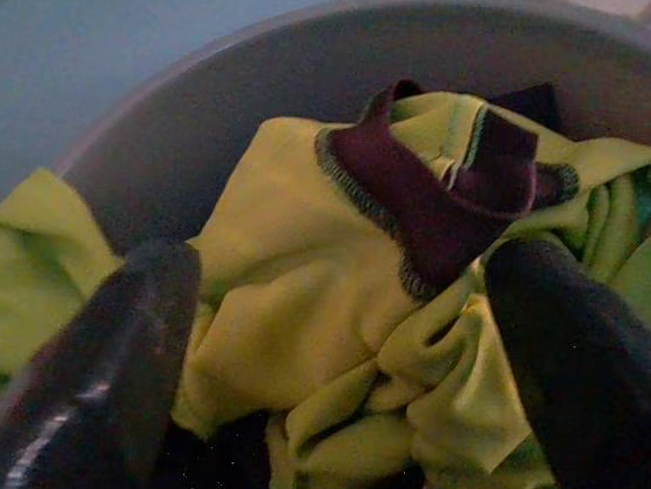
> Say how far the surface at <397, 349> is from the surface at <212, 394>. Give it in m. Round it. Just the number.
0.07
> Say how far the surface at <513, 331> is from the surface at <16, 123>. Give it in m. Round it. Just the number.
0.31
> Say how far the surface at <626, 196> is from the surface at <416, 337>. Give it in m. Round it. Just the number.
0.10
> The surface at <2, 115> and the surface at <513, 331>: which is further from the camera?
surface at <2, 115>
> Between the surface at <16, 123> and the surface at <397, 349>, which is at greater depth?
surface at <16, 123>
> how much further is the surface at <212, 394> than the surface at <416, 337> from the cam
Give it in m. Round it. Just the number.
0.04
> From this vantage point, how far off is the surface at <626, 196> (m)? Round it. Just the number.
0.17
